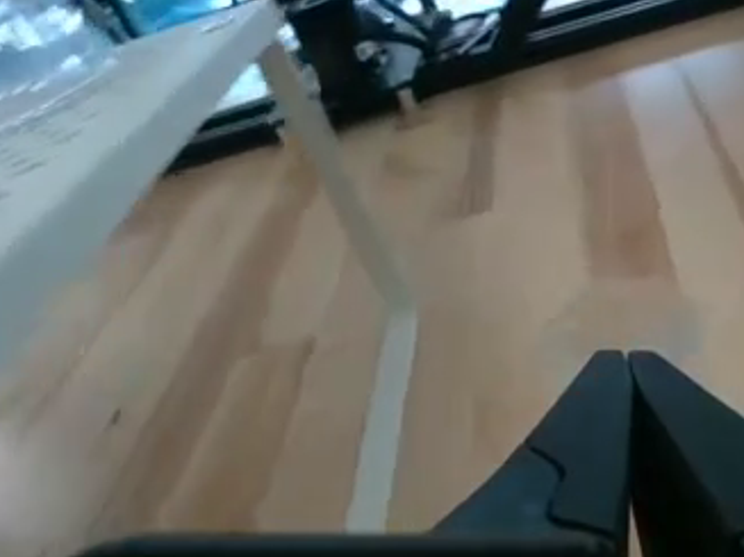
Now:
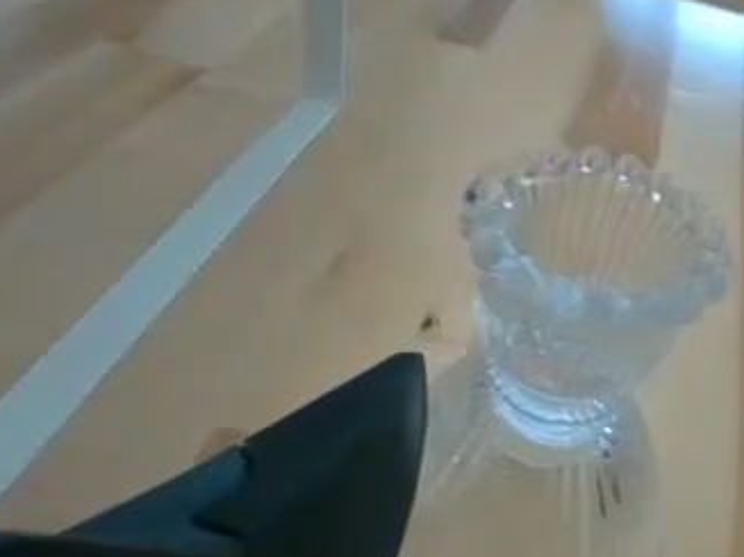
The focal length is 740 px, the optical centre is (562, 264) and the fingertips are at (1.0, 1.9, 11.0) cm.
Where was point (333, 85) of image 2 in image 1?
[405, 298]
